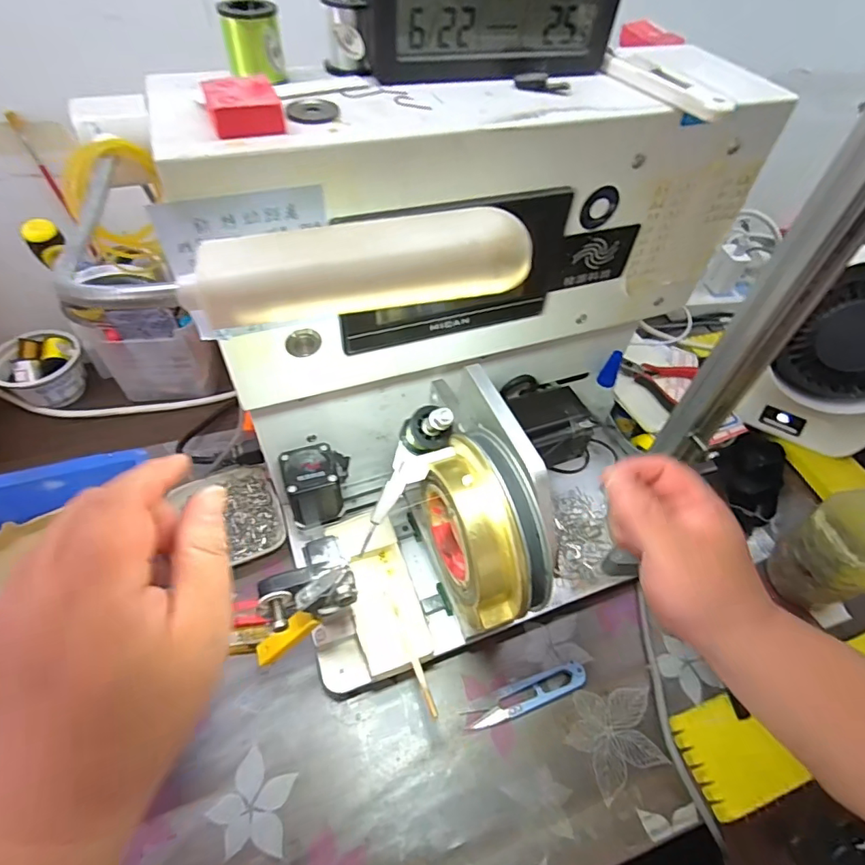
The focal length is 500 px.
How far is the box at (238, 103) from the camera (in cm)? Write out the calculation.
Edges: (204, 106), (283, 106)
Real size ~ 3.4 cm
Apparent size = 283 - 204 = 79 px
Depth = focal length * real size / apparent size = 500 * 3.4 / 79 = 21.5 cm
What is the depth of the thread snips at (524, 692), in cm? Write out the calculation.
Edges: (467, 726), (587, 675)
Real size ~ 10.3 cm
Apparent size = sqrt((587 - 467)**2 + (726 - 675)**2) = 130 px
Depth = focal length * real size / apparent size = 500 * 10.3 / 130 = 39.6 cm
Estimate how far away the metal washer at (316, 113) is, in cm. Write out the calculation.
Edges: (285, 111), (340, 111)
Real size ~ 2.6 cm
Apparent size = 340 - 285 = 55 px
Depth = focal length * real size / apparent size = 500 * 2.6 / 55 = 23.6 cm
